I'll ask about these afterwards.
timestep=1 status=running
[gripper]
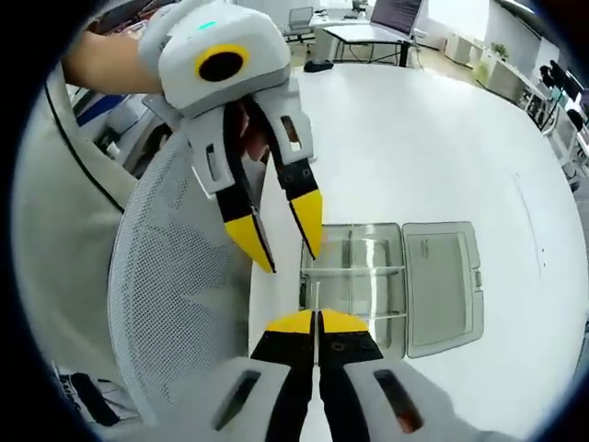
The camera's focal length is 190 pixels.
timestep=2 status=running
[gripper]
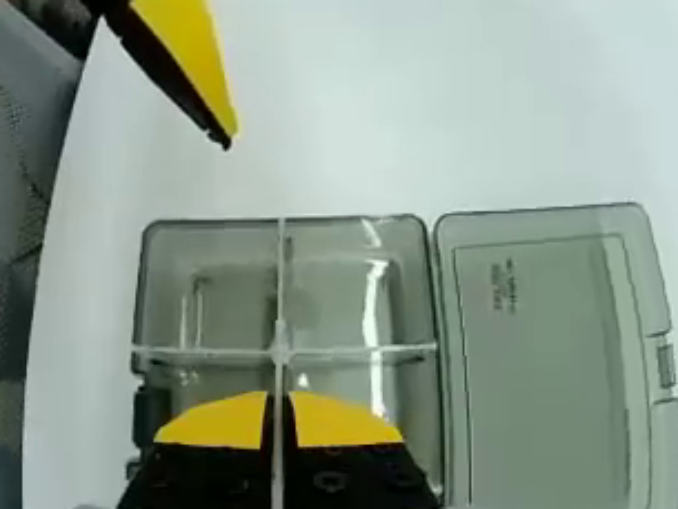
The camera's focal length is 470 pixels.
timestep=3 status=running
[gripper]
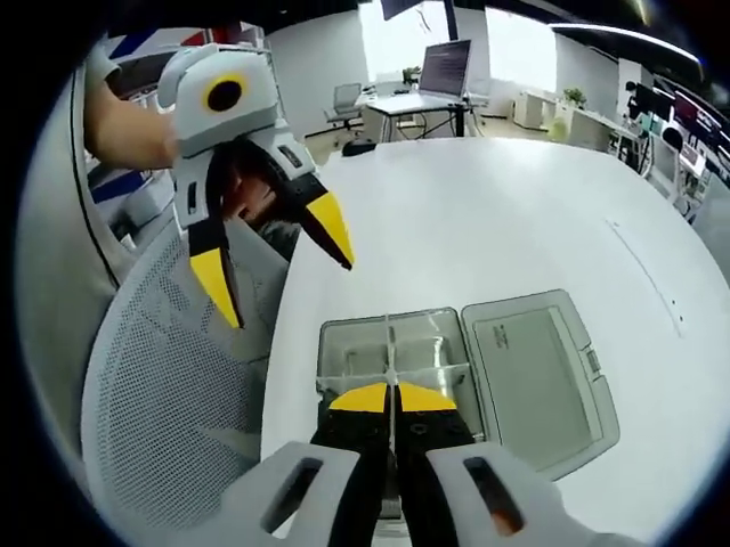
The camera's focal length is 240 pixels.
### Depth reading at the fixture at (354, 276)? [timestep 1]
About 24.4 cm.

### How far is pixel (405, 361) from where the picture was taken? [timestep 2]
I'd say 20.8 cm.

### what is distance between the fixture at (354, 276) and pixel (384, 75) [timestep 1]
Just about 60.7 cm.

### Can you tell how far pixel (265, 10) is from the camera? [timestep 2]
It's about 28.6 cm away.

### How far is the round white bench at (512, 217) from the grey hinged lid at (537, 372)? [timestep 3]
25.8 cm

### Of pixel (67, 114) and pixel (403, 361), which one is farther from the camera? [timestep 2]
I'd go with pixel (67, 114).

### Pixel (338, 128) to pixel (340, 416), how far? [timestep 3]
The distance is about 450.7 cm.

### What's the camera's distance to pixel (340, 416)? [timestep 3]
I'd estimate 7.5 cm.

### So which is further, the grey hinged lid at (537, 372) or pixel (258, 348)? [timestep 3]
Pixel (258, 348), by depth.

